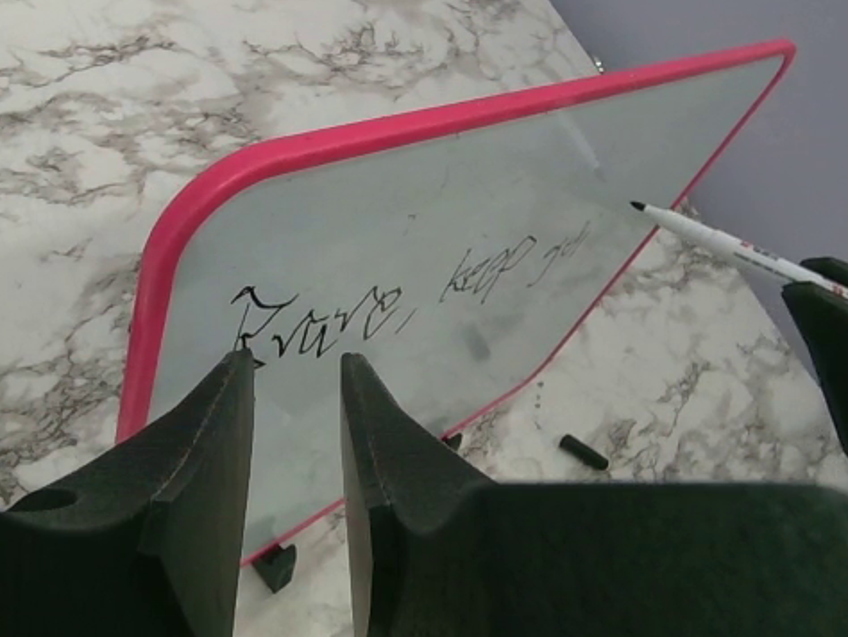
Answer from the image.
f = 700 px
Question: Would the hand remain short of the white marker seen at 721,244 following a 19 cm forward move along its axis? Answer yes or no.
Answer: no

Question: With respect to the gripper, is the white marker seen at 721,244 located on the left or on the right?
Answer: right

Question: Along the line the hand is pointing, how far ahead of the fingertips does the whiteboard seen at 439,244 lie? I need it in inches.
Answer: 2.9 in

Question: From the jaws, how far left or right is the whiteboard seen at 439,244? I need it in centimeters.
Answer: right: 4.3 cm

